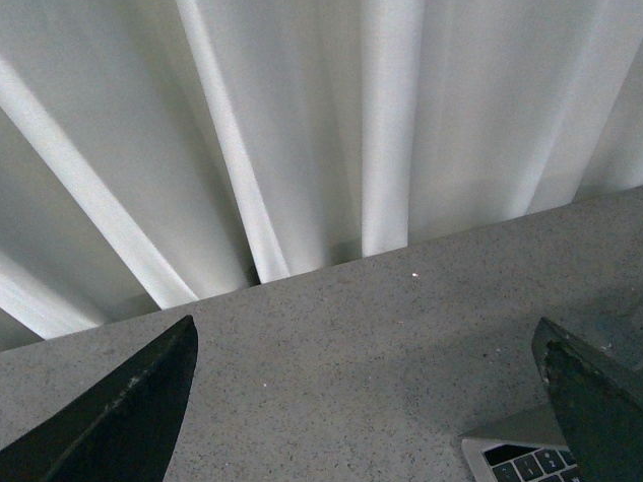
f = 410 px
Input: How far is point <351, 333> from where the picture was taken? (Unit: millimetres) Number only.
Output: 425
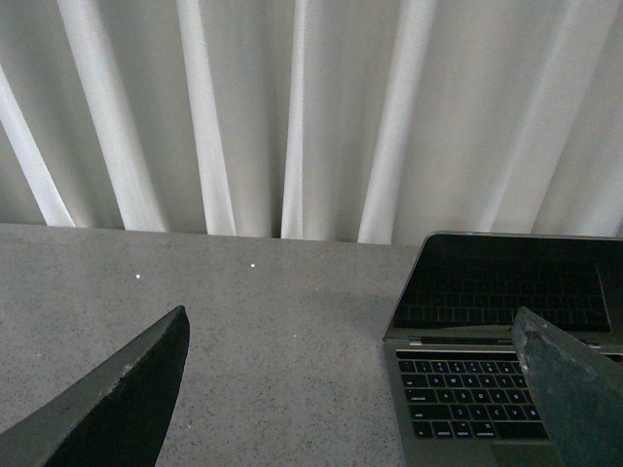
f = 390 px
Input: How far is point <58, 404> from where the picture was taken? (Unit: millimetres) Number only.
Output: 66
